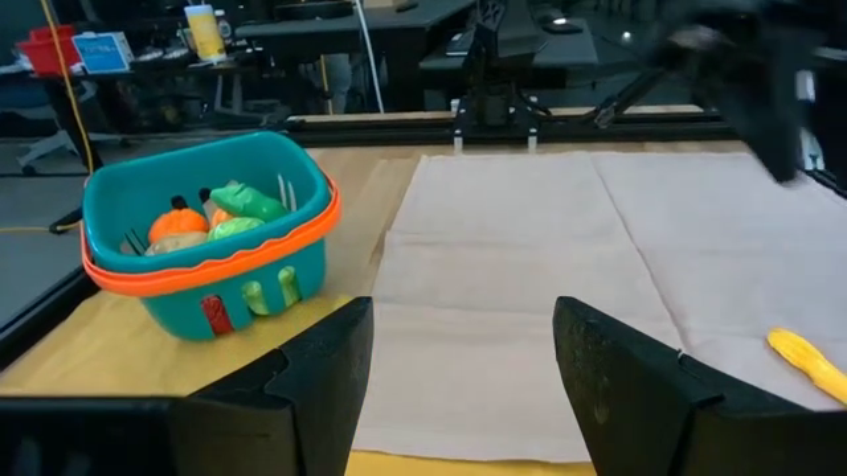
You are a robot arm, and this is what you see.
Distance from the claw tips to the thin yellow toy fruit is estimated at 28.3 cm.
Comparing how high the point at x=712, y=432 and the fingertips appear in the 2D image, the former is lower.
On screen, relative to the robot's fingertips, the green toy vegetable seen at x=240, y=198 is higher.
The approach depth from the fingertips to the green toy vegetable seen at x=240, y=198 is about 26.1 cm.
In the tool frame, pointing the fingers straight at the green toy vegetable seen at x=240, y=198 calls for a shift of 17.2 cm left and 3.5 cm down.
